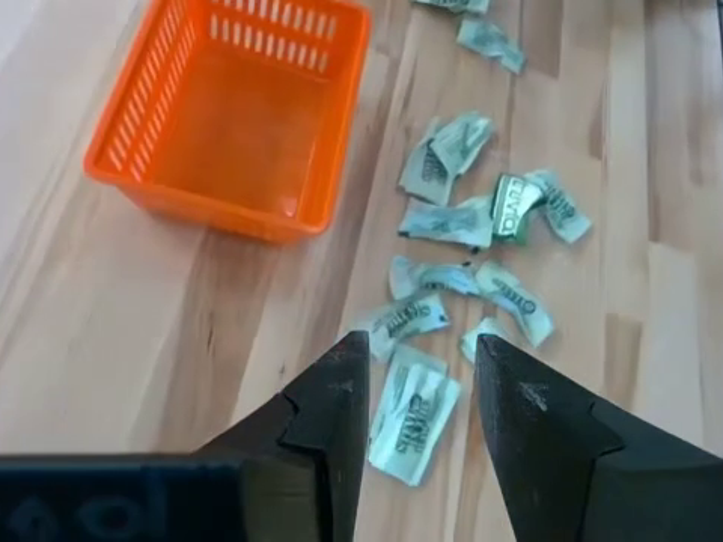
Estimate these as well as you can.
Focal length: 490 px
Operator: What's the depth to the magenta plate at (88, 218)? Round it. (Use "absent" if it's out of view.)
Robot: absent
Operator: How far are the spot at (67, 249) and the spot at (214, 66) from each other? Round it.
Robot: About 14 centimeters, straight-line.
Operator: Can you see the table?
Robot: Yes.
